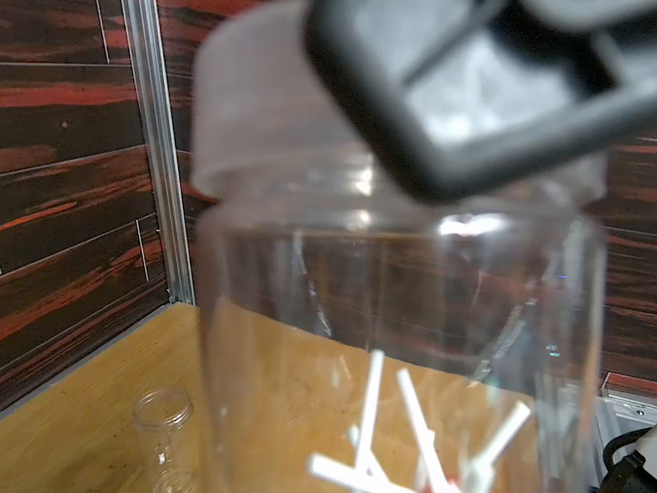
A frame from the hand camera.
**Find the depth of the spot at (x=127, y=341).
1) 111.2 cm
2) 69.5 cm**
2

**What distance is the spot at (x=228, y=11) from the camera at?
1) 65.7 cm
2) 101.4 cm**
1

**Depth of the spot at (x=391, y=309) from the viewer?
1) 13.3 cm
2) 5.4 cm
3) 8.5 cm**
2

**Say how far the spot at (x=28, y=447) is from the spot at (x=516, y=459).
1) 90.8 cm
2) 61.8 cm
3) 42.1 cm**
2

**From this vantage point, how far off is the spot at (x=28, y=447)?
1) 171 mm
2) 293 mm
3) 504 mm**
3

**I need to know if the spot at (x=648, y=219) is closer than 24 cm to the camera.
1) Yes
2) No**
2

